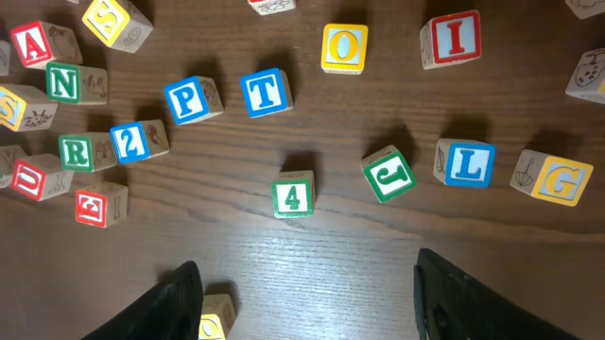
How far left or right of the fingertips is the red-faced cube at pixel (450, 33)? Roughly is fine. Write numbers in words.

Right: four inches

As seen by the hand camera, should the hand move up or down to line up on the yellow cube at pixel (345, 37)?

Up

Is the yellow cube at pixel (345, 37) positioned to the left or right of the gripper in this frame?

Right

Up-down offset from the TCP line to the red-faced cube at pixel (450, 33), per the wrist camera? Roughly is fine. Write numbers in words.

Up: three inches

How far does the TCP still need to travel forward to reach the level of the red-faced cube at pixel (450, 33)? Roughly is fine. Write numbers in words.

Six inches

